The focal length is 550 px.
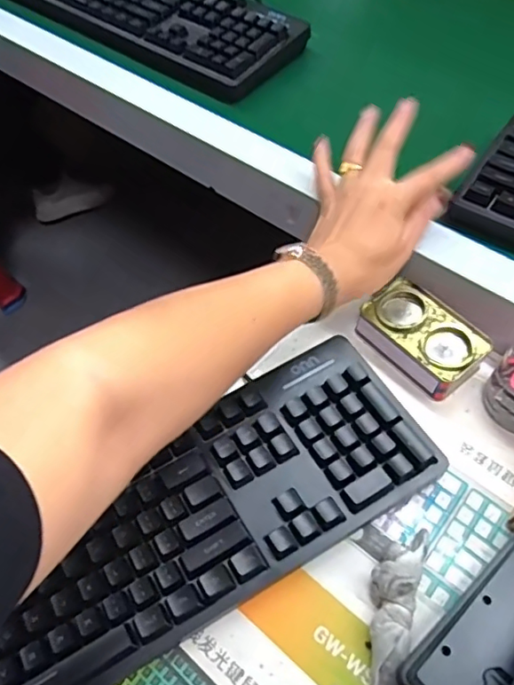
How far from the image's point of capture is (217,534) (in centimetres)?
37.1

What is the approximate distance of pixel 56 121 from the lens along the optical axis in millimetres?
1386

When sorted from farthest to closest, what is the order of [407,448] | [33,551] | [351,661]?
[407,448] → [351,661] → [33,551]

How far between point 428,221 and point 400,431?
175mm

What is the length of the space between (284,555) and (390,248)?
240 mm

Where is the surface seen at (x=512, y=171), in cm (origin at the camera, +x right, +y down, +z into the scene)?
(21.5, -14.4, 49.1)

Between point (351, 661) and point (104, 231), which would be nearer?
point (351, 661)

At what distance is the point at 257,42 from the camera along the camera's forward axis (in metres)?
0.614

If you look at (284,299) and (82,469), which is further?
(284,299)

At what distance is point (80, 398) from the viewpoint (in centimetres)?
24.8

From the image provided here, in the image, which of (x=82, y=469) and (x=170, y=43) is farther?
(x=170, y=43)

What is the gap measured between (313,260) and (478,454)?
197mm

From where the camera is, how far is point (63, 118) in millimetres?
1396

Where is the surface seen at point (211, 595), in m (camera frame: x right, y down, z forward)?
(-0.029, 0.165, 0.352)

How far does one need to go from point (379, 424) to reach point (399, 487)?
0.154ft

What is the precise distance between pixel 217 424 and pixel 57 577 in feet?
0.500

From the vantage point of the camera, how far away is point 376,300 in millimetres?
489

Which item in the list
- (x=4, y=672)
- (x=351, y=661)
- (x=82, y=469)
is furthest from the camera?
(x=351, y=661)

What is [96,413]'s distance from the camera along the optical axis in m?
0.254

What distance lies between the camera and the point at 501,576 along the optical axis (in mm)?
351

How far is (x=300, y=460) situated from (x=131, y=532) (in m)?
0.131

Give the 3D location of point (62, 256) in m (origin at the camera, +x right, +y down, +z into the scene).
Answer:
(-0.601, -0.263, 1.678)

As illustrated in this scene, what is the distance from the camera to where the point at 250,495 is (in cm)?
39.1
